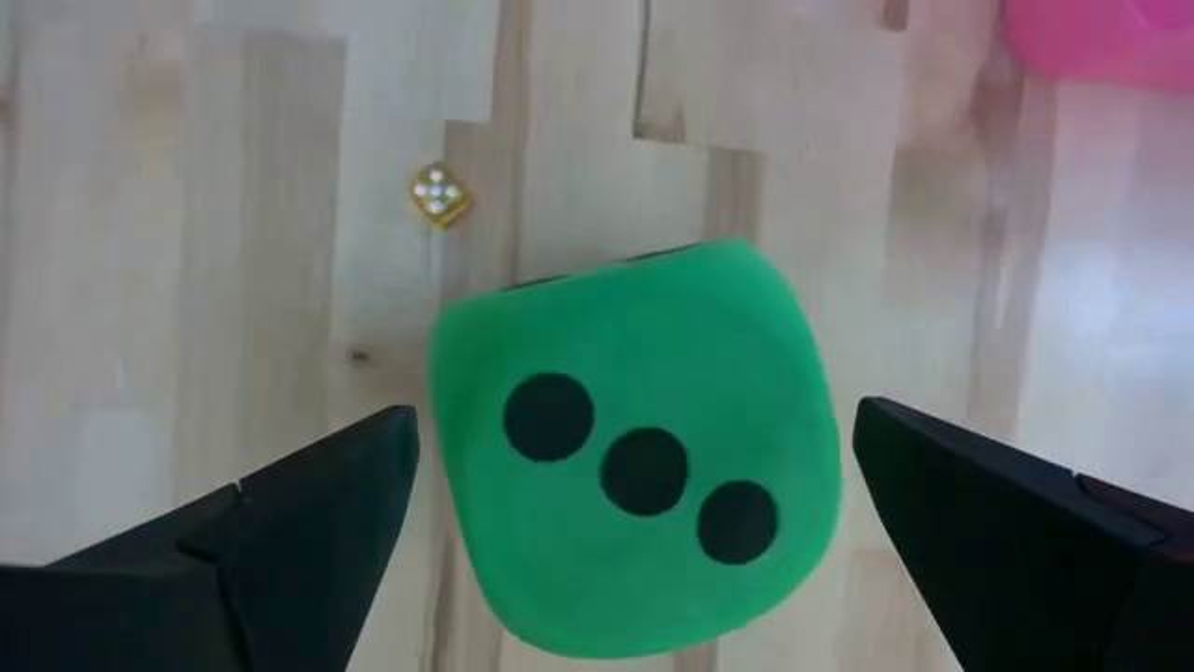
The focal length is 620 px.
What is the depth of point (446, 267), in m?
0.188
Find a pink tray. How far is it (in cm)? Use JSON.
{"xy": [1101, 40], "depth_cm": 18.5}
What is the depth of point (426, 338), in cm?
18.9
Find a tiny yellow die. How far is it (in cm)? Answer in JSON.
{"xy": [441, 198], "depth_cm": 18.4}
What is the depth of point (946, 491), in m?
0.084
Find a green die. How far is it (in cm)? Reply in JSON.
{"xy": [631, 392], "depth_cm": 11.2}
